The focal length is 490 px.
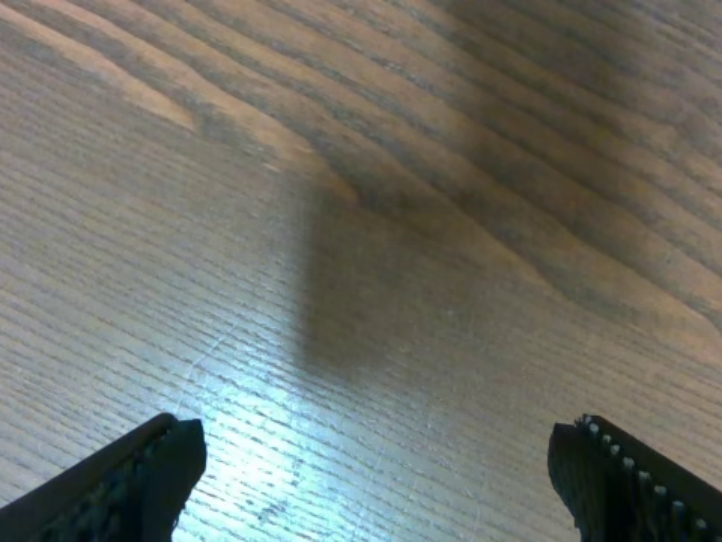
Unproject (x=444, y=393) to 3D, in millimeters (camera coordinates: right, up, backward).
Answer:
(29, -42, -166)

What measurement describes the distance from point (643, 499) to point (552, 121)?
0.129 meters

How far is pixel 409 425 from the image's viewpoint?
166 millimetres

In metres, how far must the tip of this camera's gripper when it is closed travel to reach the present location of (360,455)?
0.077

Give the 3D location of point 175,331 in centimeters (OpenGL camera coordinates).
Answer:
(-6.2, -2.1, -16.7)

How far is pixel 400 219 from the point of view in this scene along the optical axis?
0.544 ft

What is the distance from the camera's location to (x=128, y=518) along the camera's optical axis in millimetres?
79

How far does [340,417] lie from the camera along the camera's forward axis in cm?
16.6

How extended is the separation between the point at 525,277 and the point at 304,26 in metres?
0.114

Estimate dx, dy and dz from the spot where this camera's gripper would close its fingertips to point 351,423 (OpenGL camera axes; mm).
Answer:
(-6, -18, -71)

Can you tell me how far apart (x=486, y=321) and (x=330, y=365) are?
0.181 ft

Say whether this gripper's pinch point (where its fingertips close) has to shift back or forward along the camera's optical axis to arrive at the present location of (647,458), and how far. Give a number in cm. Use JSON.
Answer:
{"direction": "back", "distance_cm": 2.2}

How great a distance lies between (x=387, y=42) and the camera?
6.53 inches

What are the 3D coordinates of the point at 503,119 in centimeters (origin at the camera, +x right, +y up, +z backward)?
(4.9, 5.2, -16.5)

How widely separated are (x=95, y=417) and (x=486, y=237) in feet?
0.478

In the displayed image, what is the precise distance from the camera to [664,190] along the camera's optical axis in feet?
0.540

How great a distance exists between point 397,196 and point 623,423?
0.111m

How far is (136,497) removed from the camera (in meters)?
0.081

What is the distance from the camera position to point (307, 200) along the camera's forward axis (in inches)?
6.54

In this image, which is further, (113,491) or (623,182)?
(623,182)

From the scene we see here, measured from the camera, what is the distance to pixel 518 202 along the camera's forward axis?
0.165 meters

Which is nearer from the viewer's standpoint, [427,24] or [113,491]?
[113,491]

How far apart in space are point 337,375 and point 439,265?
0.051 m

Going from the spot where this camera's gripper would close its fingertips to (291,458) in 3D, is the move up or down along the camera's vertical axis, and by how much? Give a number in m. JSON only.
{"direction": "down", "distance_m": 0.030}
